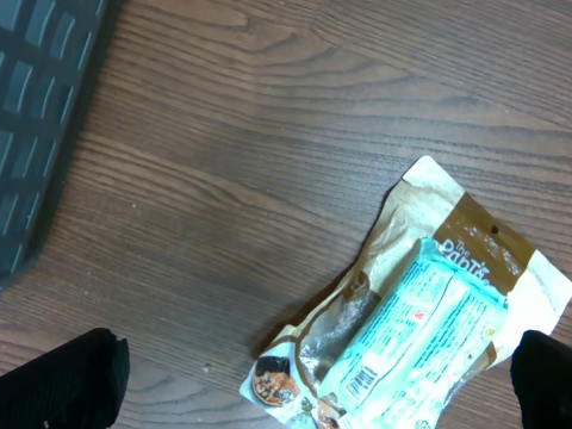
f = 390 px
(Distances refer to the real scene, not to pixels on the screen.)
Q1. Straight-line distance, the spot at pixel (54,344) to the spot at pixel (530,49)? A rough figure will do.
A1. 44 cm or so.

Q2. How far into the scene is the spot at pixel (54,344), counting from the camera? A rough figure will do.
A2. Around 31 cm.

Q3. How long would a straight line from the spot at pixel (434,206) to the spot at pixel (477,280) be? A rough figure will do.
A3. Somewhere around 6 cm.

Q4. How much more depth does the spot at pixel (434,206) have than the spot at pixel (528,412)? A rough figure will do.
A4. 20 cm, approximately.

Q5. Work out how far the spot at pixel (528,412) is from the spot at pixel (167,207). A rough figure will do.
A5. Around 27 cm.

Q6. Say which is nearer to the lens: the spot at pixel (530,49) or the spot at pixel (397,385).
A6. That's the spot at pixel (397,385).

